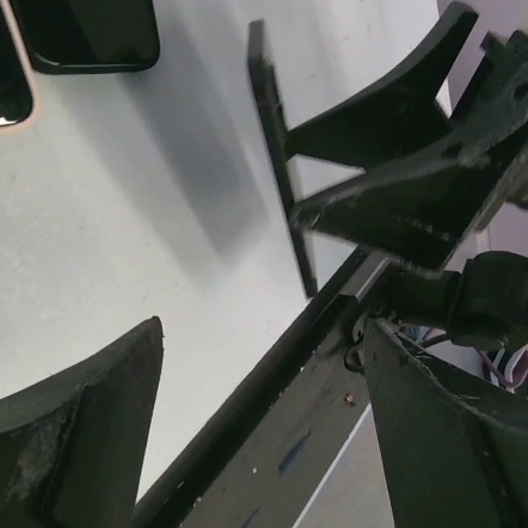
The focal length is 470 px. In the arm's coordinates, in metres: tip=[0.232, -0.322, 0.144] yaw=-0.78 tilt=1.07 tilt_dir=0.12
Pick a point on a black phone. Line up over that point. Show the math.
Black phone: pixel (80, 28)
Spot straight below the gripper: (65, 288)
Gap right in the image ~ 0.009 m
Gap up in the image ~ 0.127 m
Image right, in the arm's axes = (cos(yaw), sin(yaw)) = (cos(-0.78), sin(-0.78)) = (0.711, -0.703)
Image up, in the arm's axes = (-sin(yaw), cos(yaw)) = (0.703, 0.711)
Move = gap right * image right + gap up * image up = 0.009 * (0.711, -0.703) + 0.127 * (0.703, 0.711) = (0.096, 0.084) m
New position = tip + move = (0.232, -0.322) + (0.096, 0.084) = (0.328, -0.238) m
Distance to move = sqrt(0.096**2 + 0.084**2) = 0.128 m
Lined up before moving (within 0.02 m)? 0.128 >= 0.02, so no
